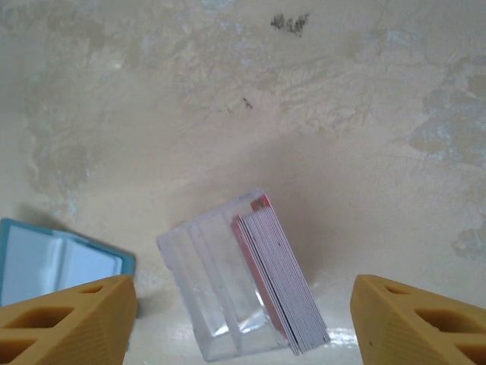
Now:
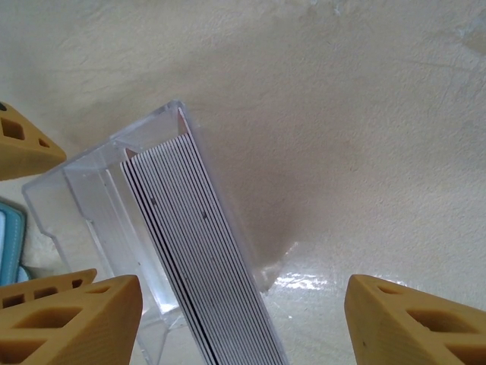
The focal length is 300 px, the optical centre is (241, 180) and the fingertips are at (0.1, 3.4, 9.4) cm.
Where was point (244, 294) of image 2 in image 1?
[307, 297]
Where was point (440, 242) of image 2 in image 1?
[417, 263]
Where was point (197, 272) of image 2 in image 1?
[281, 284]
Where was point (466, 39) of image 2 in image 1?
[411, 142]
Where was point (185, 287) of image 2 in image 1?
[276, 294]
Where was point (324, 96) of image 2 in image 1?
[333, 176]
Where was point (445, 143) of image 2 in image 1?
[409, 200]
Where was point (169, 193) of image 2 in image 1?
[263, 237]
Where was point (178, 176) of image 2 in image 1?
[267, 228]
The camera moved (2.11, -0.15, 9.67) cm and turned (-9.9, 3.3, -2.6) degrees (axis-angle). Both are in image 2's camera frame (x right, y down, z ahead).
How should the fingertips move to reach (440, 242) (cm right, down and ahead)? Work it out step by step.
Same point in image 1: (417, 263)
Lens distortion: small
Without the rotation = (417, 263) rotated by (9.9, -3.3, 2.6) degrees = (387, 215)
Disparity in x = 387 − 440 = -53 px
Pixels from centre = 387 − 241 = 146 px
Depth = (focal length × move right − pixels from centre × move ahead) ÷ disparity = (300 × 2.11 − 146 × 9.67) ÷ (-53) = (633 − 1411.82) ÷ (-53) = -778.82 ÷ (-53) = 14.7 cm
Right of the camera ≈ 9.9 cm
Down from the camera ≈ 3.1 cm
Offset = (right, down, depth) − fingertips = (9.9, 3.1, 14.7) − (0.1, 3.4, 9.4) = (9.8, -0.3, 5.3) cm
Is that point where the fingertips would close? no
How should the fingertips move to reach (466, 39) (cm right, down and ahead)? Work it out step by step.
Same point in image 1: (411, 142)
Lens distortion: small
Without the rotation = (411, 142) rotated by (9.9, -3.3, 2.6) degrees = (397, 97)
Disparity in x = 397 − 466 = -69 px
Pixels from centre = 397 − 241 = 156 px
Depth = (focal length × move right − pixels from centre × move ahead) ÷ disparity = (300 × 2.11 − 156 × 9.67) ÷ (-69) = (633 − 1508.52) ÷ (-69) = -875.52 ÷ (-69) = 12.7 cm
Right of the camera = (x − centre x) × depth ÷ focal length = (466 − 241) × 12.7 ÷ 300 = 9.5 cm
Down from the camera = (y − centre y) × depth ÷ focal length = (39 − 180) × 12.7 ÷ 300 = -6.0 cm
Offset = (right, down, depth) − fingertips = (9.5, -6.0, 12.7) − (0.1, 3.4, 9.4) = (9.4, -9.4, 3.3) cm
Is that point where the fingertips would close? no
